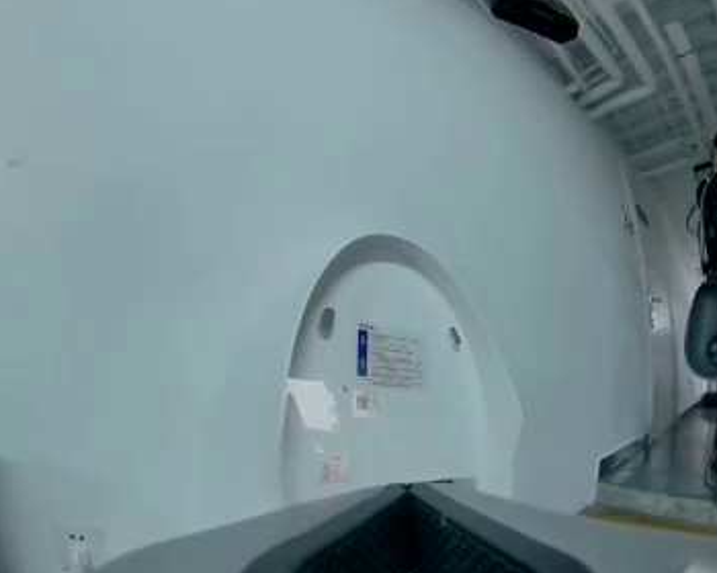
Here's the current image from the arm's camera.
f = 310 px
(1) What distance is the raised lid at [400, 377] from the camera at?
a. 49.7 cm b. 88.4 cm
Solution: a
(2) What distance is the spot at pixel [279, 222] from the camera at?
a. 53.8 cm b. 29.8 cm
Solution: a
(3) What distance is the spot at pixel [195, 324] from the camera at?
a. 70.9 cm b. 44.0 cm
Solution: b
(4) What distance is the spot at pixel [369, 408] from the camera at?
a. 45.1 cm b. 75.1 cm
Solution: a
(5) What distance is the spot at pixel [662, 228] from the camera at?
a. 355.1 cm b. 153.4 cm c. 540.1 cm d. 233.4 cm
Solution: d
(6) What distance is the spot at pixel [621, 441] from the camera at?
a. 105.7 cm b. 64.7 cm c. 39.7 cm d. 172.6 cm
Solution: a
